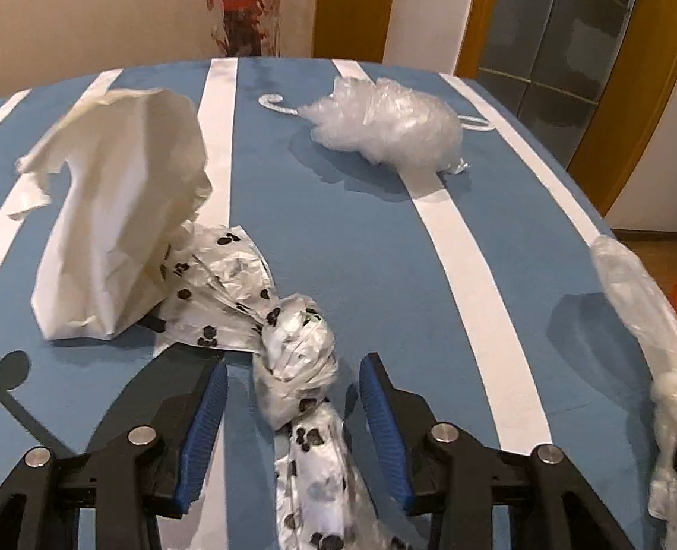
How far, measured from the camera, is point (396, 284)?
167mm

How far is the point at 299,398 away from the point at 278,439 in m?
0.022

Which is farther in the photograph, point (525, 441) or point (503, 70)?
point (503, 70)

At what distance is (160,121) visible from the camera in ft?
0.261

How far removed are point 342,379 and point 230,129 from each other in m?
0.189

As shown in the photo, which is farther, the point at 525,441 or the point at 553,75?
the point at 553,75

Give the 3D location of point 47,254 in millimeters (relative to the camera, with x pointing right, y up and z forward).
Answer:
(-117, 8, 114)

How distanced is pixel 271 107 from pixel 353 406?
0.232 m

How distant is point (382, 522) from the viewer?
0.101 m

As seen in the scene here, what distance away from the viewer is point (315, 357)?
11.3 centimetres

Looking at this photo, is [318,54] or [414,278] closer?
[414,278]

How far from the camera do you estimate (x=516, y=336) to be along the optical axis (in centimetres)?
15.9

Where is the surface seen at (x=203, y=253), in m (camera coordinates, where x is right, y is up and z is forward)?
(-0.058, 0.009, 0.151)

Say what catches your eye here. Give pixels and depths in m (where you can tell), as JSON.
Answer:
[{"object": "knotted spotted bag", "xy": [303, 416], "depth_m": 0.111}, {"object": "clear plastic wad", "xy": [386, 127]}, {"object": "crumpled white paper bag", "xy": [125, 220], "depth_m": 0.094}, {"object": "blue-and-white striped counter", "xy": [356, 243], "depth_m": 0.180}]

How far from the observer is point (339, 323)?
0.150 meters

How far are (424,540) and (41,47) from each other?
1.009m

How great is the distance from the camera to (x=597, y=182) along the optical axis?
1323mm

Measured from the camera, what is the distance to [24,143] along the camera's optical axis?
20.7 centimetres
